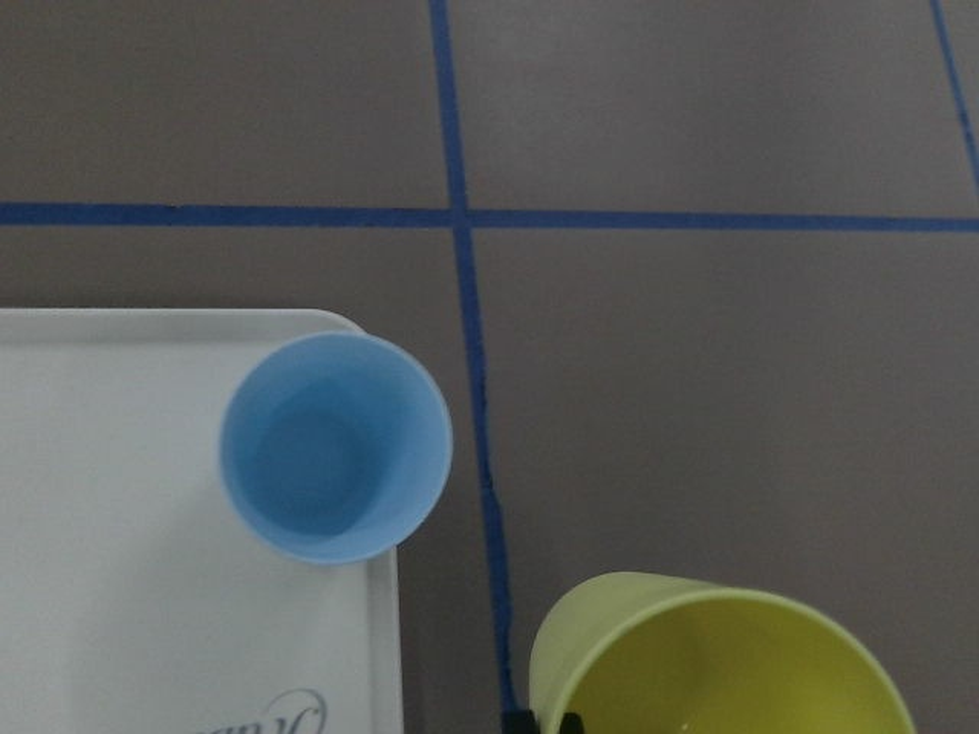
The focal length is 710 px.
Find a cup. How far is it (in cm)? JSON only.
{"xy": [338, 427], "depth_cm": 30.7}
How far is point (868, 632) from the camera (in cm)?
39.7
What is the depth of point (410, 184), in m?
0.35
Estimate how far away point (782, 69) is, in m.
0.46
